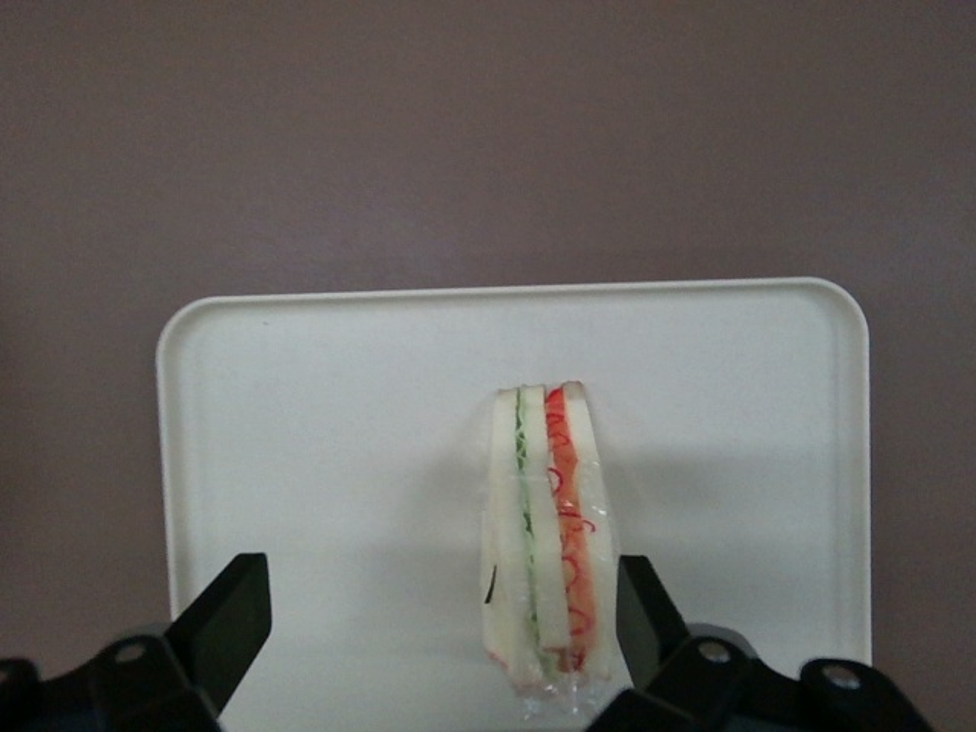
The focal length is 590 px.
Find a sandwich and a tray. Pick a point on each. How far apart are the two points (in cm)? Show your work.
Sandwich: at (549, 542), depth: about 26.2 cm
Tray: at (305, 441), depth: about 32.3 cm
Gap across the image: about 13.3 cm
Depth gap = 32.3 - 26.2 = 6.1 cm
Straight-line distance = sqrt(gap across the image^2 + depth gap^2) = sqrt(13.3^2 + 6.1^2) = 14.6 cm
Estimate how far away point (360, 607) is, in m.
0.326
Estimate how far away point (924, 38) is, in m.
0.318
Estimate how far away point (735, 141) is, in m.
0.319
